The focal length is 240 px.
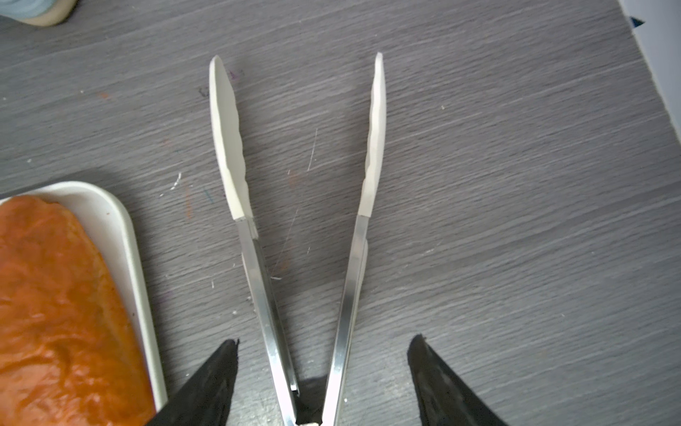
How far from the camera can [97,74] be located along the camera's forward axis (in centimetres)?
16.5

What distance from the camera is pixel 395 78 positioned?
16.3cm

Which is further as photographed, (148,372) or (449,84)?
(449,84)

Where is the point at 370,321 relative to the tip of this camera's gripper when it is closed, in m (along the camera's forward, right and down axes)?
(0.054, 0.029, 0.011)

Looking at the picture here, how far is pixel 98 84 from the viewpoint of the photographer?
0.539 feet

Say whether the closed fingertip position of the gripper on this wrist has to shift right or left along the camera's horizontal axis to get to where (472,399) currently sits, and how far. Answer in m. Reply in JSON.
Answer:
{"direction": "right", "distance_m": 0.041}

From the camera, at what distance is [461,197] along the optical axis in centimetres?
15.5

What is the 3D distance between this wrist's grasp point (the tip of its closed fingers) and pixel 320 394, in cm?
7.1

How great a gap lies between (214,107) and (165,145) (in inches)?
2.29

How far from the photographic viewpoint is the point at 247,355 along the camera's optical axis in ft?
0.482

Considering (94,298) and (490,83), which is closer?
(94,298)

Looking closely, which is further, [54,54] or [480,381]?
[54,54]

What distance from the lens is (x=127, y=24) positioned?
16.8 centimetres

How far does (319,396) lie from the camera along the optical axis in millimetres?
144

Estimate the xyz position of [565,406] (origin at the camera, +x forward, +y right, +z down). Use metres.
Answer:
(0.142, 0.144, 0.106)

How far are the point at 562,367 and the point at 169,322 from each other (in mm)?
243

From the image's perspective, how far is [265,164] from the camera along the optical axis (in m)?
0.158

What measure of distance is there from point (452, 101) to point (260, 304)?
0.560ft

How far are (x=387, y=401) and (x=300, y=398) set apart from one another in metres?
0.052

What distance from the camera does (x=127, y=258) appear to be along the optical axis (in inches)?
5.55

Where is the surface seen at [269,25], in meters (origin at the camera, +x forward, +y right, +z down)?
(0.167, -0.039, -0.125)

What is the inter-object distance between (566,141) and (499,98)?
51mm

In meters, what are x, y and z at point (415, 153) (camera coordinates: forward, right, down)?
(0.158, 0.060, -0.038)

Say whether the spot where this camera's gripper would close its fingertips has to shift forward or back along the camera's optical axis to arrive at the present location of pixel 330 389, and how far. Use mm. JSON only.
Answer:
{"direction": "forward", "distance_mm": 35}

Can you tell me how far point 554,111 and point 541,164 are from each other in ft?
0.118
